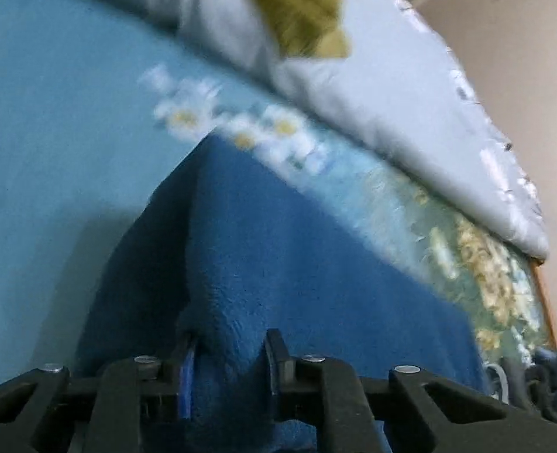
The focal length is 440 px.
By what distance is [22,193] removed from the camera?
23.0 centimetres

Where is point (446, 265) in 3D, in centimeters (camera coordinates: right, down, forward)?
(25.7, 5.8, 63.3)

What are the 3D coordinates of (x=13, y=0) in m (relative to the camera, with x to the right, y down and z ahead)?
(-0.213, -0.189, 0.277)

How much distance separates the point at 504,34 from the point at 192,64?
2960mm

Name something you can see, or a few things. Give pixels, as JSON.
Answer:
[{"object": "dark blue fleece garment", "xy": [290, 265]}]

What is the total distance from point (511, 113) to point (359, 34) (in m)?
2.191

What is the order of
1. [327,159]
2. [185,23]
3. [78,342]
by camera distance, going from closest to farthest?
1. [78,342]
2. [185,23]
3. [327,159]

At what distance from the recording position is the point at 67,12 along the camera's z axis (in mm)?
316

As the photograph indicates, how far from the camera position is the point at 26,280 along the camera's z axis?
0.211m

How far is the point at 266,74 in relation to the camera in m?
0.464

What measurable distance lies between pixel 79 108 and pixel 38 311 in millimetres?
156

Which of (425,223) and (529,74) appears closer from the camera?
(425,223)

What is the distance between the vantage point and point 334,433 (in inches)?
2.84

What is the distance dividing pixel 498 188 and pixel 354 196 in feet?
1.987

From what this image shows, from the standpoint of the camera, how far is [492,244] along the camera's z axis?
2.970 feet

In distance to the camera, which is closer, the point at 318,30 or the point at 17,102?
the point at 17,102

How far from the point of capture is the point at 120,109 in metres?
0.319

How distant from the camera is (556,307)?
6.352ft
